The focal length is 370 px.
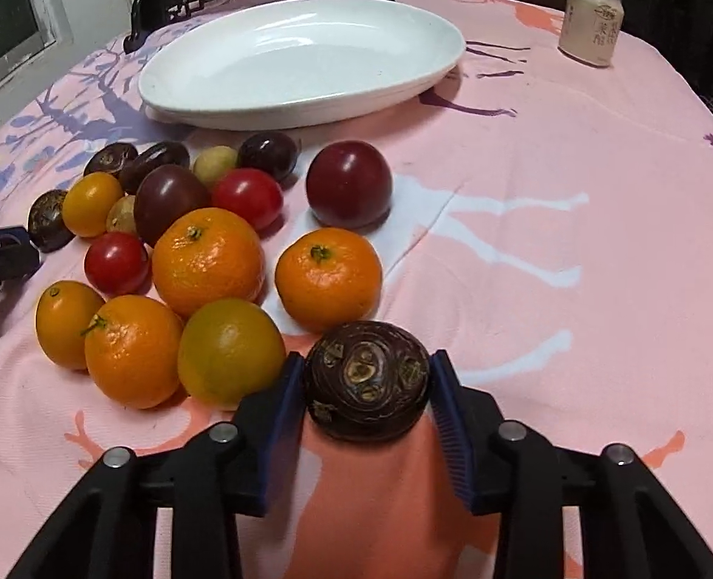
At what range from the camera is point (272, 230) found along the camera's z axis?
6.66 inches

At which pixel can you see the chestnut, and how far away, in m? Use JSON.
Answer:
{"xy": [367, 379], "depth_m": 0.107}

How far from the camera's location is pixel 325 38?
0.969 feet

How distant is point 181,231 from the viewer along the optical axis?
0.128 metres

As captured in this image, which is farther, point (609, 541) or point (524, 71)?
point (524, 71)

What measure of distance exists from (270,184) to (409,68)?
17.3 centimetres

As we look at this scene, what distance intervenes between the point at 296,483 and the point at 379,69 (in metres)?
0.272

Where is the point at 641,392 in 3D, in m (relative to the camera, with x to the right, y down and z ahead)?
(0.110, 0.043, 0.111)

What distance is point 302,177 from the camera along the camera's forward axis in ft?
0.618

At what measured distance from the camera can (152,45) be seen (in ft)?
1.258

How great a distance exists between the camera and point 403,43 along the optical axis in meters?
0.273

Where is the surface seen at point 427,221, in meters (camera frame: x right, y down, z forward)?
(0.032, -0.031, 0.166)

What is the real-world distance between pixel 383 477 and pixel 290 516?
3.3cm

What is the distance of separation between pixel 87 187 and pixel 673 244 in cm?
31.8

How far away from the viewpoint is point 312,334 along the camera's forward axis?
0.138 metres

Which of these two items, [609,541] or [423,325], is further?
[423,325]

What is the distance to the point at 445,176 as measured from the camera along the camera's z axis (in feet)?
0.599

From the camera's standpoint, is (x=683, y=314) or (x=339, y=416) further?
(x=683, y=314)
